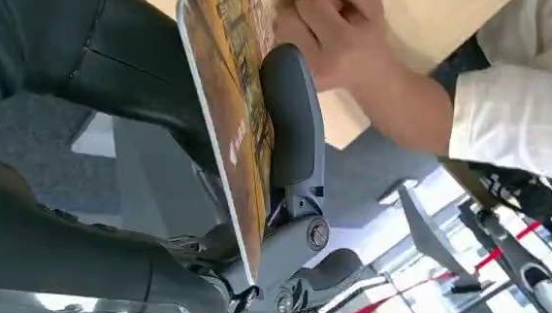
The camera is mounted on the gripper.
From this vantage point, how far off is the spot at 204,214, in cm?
123.4 cm
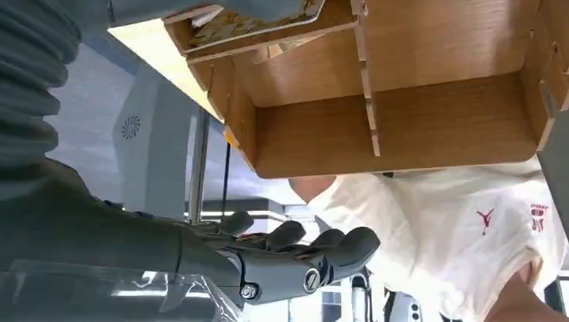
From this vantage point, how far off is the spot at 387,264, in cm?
67.6 cm
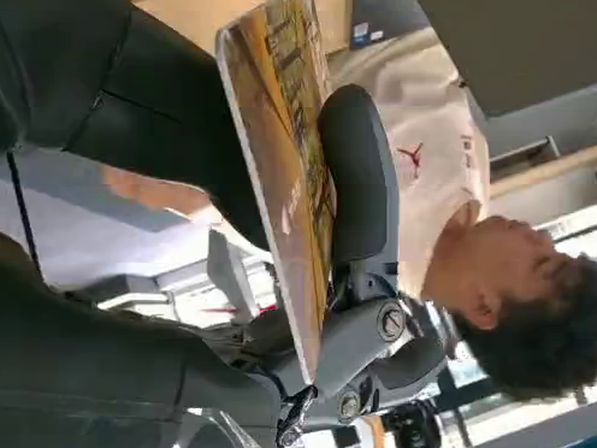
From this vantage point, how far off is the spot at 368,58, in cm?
77.4 cm
